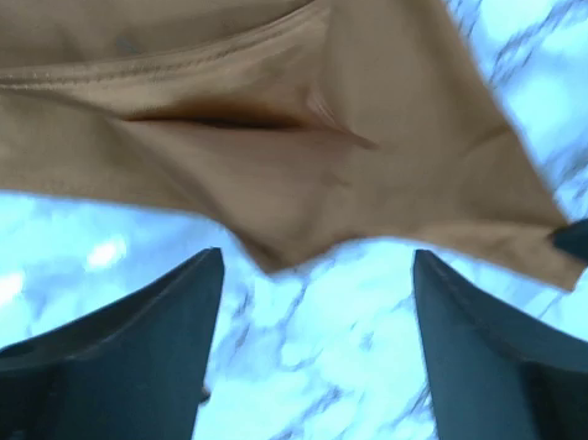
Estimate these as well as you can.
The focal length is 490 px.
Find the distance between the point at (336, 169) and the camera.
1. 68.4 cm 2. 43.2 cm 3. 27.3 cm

3. 27.3 cm

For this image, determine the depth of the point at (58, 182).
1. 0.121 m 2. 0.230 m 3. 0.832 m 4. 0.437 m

2. 0.230 m

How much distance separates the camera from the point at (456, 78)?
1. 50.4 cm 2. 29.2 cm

2. 29.2 cm

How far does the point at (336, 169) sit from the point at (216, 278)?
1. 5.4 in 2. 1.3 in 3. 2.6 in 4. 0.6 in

1. 5.4 in

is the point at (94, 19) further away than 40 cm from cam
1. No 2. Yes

1. No

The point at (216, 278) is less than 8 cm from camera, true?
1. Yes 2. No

2. No

